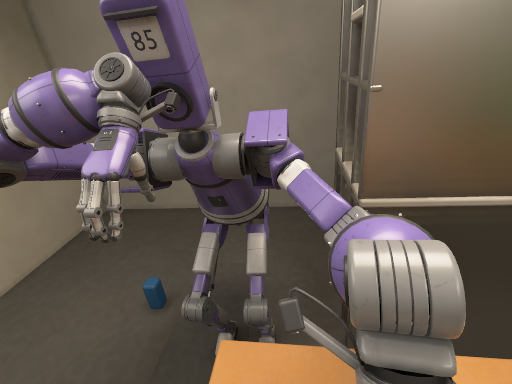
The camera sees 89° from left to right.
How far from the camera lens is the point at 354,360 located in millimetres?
201

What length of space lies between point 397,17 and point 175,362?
1493 millimetres

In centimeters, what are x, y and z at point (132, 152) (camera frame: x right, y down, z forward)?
(-19.4, -6.2, 41.2)

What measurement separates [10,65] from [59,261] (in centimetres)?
140.4

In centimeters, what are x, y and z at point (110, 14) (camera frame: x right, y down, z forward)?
(-23.3, -28.4, 42.0)

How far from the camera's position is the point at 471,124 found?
2.296ft

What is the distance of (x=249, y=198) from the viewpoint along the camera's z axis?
894 mm

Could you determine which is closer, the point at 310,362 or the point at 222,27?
the point at 310,362

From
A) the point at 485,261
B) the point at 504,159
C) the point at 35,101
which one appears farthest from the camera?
the point at 485,261

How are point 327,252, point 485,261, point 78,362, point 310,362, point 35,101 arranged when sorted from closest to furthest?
point 35,101
point 310,362
point 485,261
point 78,362
point 327,252

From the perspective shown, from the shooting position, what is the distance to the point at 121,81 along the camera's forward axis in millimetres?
407

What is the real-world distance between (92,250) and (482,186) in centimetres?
237.0

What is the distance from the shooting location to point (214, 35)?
1824 mm

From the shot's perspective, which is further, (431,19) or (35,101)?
(431,19)

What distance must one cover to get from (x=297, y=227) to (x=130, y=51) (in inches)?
69.41

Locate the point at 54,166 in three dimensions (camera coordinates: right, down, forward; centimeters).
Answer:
(-40.8, -5.2, 53.2)

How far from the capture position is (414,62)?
654 millimetres

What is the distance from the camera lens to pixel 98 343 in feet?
4.35

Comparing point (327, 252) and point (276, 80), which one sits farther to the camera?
point (276, 80)

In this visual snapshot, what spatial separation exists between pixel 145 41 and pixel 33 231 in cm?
210.4

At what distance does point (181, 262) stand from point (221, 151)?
1.38 m

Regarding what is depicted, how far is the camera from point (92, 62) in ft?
6.62

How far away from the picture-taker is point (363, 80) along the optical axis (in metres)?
0.79
